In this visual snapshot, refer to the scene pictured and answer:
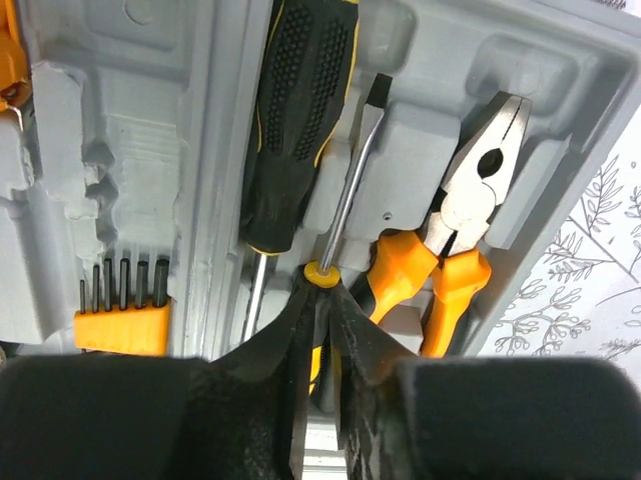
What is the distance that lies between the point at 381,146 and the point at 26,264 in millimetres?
130

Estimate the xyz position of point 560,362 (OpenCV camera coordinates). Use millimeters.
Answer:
(21, 10, 34)

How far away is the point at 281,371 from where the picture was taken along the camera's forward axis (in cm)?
6.9

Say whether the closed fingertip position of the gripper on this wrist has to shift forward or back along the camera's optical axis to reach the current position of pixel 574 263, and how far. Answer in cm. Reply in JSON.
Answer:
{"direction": "forward", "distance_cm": 3.7}

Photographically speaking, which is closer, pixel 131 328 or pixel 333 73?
pixel 333 73

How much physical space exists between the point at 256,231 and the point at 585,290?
17.1cm

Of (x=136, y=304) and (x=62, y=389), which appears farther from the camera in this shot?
(x=136, y=304)

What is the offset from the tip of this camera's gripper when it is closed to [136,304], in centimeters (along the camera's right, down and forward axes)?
(-7.5, 0.6, 0.8)

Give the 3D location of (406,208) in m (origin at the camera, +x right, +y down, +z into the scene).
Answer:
(0.029, -0.013, 0.138)

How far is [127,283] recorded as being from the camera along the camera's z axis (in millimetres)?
154

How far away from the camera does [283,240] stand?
0.135 m

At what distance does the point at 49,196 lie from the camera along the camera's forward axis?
12.4 cm

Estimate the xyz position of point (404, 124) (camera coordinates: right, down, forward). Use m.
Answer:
(0.025, -0.037, 0.121)

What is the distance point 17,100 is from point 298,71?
0.262 ft

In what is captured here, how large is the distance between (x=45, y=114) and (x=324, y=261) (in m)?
0.097

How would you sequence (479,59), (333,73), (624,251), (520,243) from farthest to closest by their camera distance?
1. (624,251)
2. (520,243)
3. (479,59)
4. (333,73)

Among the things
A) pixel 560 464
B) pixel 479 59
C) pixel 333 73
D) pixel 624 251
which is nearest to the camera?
pixel 560 464

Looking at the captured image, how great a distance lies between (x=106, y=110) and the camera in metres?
0.116

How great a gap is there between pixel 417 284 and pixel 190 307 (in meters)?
0.087

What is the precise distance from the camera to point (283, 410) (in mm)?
67

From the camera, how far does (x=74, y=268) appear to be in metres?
0.147

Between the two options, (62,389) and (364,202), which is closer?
(62,389)

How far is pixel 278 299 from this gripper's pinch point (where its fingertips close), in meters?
0.019

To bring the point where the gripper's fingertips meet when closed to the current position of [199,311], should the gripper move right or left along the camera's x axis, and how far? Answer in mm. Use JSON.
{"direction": "left", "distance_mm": 48}

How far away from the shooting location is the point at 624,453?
0.030 m

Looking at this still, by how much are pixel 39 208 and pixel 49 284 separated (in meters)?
0.034

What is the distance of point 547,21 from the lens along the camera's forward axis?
11.3 cm
